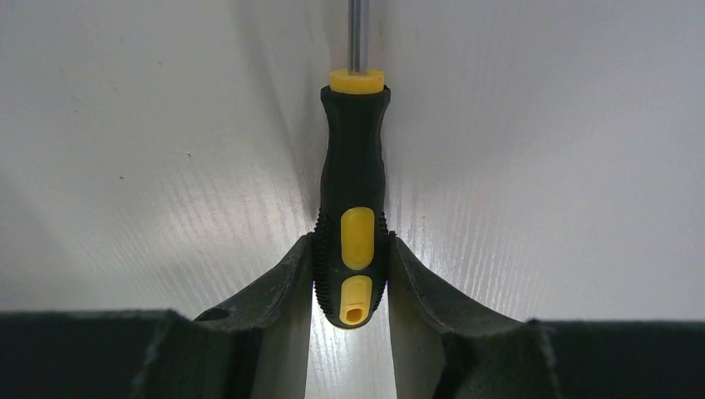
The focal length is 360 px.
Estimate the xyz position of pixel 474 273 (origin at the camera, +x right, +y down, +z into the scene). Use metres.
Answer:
(0.061, 0.038, 0.183)

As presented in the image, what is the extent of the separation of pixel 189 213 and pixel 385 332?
0.129 metres

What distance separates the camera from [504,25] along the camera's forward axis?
4.54 inches

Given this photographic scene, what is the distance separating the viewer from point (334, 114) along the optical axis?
116 mm

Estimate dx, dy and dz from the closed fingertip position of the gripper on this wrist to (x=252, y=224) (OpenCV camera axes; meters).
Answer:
(-0.044, -0.006, 0.009)

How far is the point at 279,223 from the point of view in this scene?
0.521 feet

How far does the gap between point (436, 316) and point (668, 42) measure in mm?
129

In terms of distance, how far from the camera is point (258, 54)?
11.7cm

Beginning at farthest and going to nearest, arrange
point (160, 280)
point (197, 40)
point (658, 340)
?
point (160, 280) > point (197, 40) > point (658, 340)

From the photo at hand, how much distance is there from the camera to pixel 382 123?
13.3 cm

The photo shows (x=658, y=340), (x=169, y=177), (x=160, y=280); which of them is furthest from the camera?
(x=160, y=280)

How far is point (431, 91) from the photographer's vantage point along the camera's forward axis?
12.7 cm

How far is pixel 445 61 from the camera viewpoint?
0.398 ft

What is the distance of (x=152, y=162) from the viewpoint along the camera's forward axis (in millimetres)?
138

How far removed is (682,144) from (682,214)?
0.137 feet

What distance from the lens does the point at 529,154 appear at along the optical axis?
144mm

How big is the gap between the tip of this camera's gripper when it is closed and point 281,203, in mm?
34

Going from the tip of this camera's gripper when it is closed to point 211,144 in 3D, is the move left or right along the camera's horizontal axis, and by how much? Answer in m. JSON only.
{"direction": "left", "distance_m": 0.053}

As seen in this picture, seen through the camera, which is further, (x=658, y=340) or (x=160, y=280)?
(x=160, y=280)

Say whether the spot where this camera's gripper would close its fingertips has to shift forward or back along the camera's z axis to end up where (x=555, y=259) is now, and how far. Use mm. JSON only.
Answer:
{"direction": "forward", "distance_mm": 31}

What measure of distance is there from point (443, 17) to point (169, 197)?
12.5 centimetres

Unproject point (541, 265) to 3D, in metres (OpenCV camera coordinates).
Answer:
(0.095, 0.034, 0.182)

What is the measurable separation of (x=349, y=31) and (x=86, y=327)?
105 millimetres

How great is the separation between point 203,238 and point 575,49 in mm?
165

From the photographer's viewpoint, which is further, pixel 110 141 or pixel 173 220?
pixel 173 220

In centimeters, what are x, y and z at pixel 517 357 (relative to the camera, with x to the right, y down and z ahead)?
(1.6, 1.5, 3.5)
